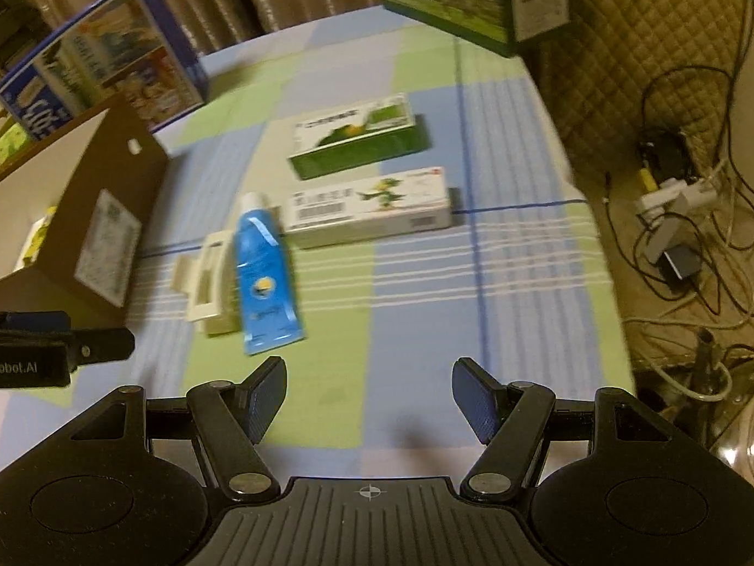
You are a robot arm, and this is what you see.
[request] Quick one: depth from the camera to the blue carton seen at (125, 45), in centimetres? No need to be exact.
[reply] That's 42 cm.
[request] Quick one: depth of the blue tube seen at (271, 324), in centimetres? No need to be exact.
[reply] That's 30 cm.
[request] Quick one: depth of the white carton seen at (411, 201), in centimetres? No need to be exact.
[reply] That's 30 cm.
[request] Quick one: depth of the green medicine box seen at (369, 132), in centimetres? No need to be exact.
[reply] That's 34 cm.
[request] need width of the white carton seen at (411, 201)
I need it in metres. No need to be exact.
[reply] Around 0.05 m, I'd say.
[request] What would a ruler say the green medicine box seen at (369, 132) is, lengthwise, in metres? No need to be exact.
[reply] Roughly 0.11 m.
